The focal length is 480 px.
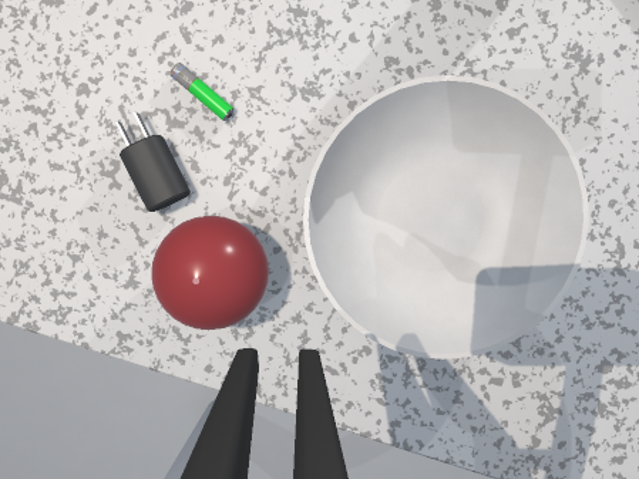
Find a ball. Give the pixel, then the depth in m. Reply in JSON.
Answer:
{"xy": [209, 272], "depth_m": 0.250}

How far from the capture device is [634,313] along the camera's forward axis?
0.314 metres

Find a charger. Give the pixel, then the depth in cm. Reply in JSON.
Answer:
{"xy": [152, 169], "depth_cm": 29.1}

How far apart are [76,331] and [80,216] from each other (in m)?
0.077

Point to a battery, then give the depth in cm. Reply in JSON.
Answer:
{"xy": [201, 91], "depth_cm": 29.8}

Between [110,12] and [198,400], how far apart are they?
109.7 centimetres

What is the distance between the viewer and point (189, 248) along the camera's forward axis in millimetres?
253

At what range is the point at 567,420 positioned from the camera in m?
0.319

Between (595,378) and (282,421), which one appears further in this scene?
(282,421)

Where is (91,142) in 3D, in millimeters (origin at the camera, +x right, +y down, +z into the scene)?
(-148, -63, 312)

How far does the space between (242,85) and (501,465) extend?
30.2 centimetres

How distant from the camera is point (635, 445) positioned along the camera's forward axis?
12.58 inches

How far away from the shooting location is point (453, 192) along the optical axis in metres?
0.306

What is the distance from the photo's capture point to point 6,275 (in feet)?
1.046

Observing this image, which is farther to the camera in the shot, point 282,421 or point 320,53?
point 282,421

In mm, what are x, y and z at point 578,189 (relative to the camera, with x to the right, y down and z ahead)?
(144, -28, 269)

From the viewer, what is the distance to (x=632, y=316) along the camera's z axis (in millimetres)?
314

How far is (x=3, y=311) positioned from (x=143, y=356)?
98mm

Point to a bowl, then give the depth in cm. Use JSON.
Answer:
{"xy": [446, 216], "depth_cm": 30.7}

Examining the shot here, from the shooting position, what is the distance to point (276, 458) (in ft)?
4.072
